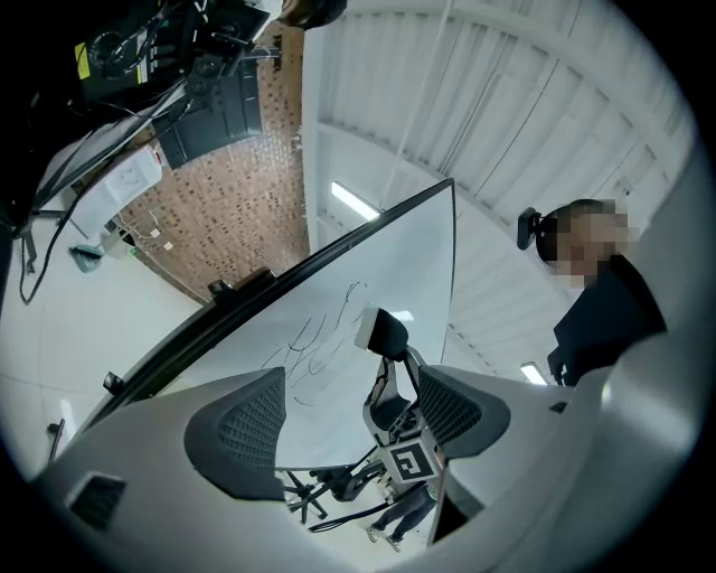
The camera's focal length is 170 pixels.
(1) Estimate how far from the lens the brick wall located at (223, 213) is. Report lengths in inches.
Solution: 69.0 in
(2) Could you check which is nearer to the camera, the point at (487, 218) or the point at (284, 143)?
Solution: the point at (487, 218)
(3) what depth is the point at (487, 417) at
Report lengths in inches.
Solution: 1.4 in
